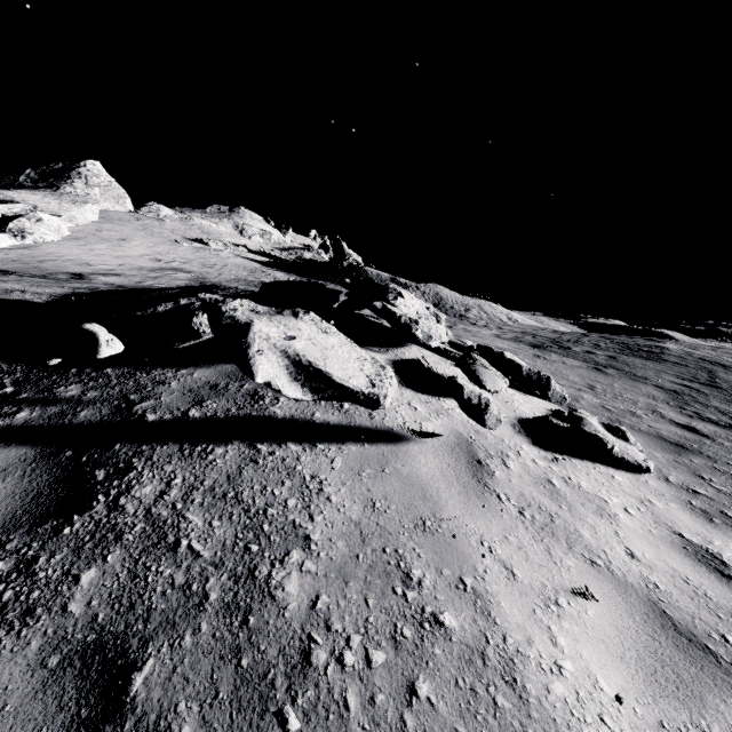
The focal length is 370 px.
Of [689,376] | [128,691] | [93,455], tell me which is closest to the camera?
[128,691]

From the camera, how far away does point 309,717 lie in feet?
5.02

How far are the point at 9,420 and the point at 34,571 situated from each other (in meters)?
1.78

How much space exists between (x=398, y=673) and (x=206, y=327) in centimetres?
288

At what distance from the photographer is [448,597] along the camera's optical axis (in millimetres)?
2057

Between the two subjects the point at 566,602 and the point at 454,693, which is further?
the point at 566,602

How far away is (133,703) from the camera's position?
152 centimetres

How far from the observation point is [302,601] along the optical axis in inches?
77.1

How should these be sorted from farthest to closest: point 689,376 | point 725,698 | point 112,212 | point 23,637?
point 112,212
point 689,376
point 725,698
point 23,637

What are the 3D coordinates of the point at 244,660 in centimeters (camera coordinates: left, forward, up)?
(56, 169, -136)

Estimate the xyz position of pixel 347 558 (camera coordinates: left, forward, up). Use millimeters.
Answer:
(114, 2207, -1162)

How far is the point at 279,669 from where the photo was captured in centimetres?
167

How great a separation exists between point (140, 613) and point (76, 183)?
49646 mm

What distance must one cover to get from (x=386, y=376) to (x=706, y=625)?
2540mm

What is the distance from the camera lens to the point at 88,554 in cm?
209

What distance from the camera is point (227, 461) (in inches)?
113

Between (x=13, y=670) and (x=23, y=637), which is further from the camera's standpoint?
(x=23, y=637)

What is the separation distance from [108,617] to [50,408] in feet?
7.61

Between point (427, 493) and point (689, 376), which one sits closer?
point (427, 493)

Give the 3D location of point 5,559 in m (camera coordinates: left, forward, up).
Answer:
(1.99, 2.02, -1.07)

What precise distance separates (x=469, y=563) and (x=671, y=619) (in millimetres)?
1311

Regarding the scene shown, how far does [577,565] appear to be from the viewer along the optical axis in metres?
2.51

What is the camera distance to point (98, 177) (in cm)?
4375
